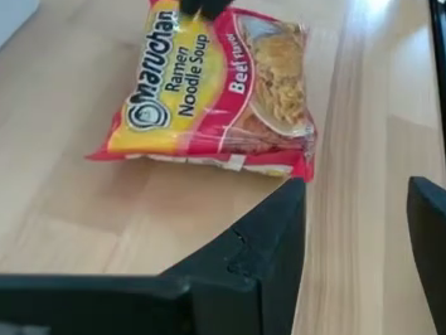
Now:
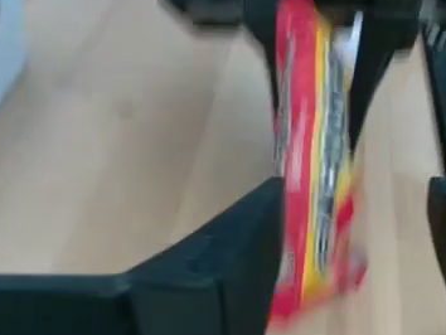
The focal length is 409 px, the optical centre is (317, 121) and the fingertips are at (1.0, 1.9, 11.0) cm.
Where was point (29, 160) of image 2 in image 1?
[38, 83]
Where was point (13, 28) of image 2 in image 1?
out of view
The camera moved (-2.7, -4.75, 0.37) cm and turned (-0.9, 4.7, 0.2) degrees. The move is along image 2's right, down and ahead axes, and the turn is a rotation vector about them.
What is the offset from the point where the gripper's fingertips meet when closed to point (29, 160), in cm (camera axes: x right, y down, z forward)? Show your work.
Same point in image 1: (38, 83)
Lens distortion: small
With the camera's turn undone = (38, 83) rotated by (0.9, -4.7, -0.2) degrees = (-15, 75)
Parallax in y = 75 - 160 = -85 px
Pixels from centre = 75 - 121 = -46 px
Depth = (focal length * move down - pixels from centre * move ahead) / parallax = (409 * (-4.75) - (-46) * 0.37) / (-85) = (-1942.75 - (-17.02)) / (-85) = -1925.73 / (-85) = 22.7 cm
Right of the camera ≈ -16.2 cm
Down from the camera ≈ 2.2 cm
From the fingertips = (right, down, depth) - fingertips = (-16.2, 2.2, 22.7) - (1.0, 1.9, 11.0) = (-17.2, 0.3, 11.7) cm
If I closed now, would that point be between the fingertips? no
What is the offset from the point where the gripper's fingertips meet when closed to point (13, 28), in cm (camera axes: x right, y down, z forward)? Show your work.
Same point in image 1: out of view, so can't triangulate
Estimated depth ≈ 21.6 cm
Right of the camera ≈ -16.3 cm
Down from the camera ≈ -5.0 cm
From the fingertips = (right, down, depth) - fingertips = (-16.3, -5.0, 21.6) - (1.0, 1.9, 11.0) = (-17.3, -6.9, 10.6) cm
If I closed now, would that point be between the fingertips? no
